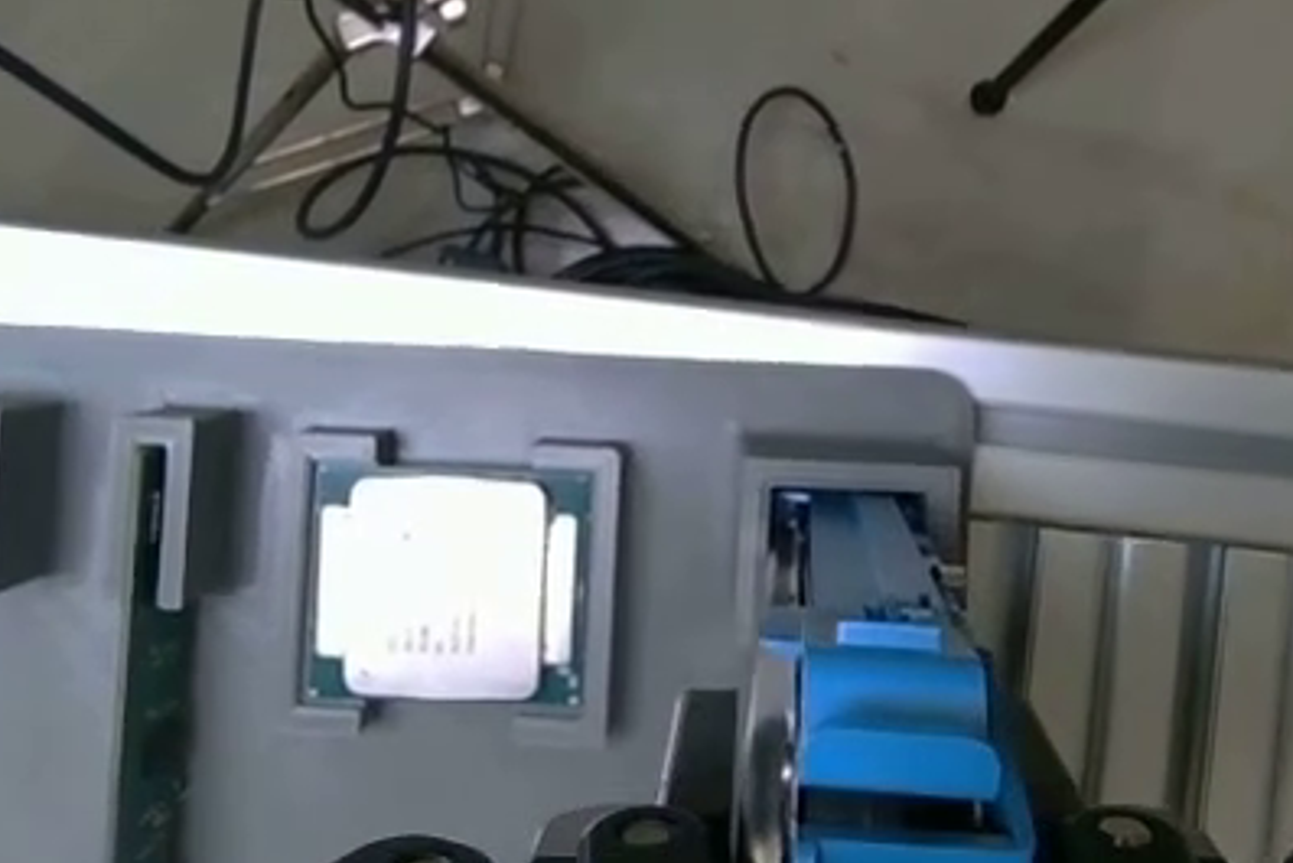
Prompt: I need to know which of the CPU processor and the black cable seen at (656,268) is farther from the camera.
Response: black cable

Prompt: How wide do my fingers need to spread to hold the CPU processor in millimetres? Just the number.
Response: 54

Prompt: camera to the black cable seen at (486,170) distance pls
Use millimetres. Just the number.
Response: 1050

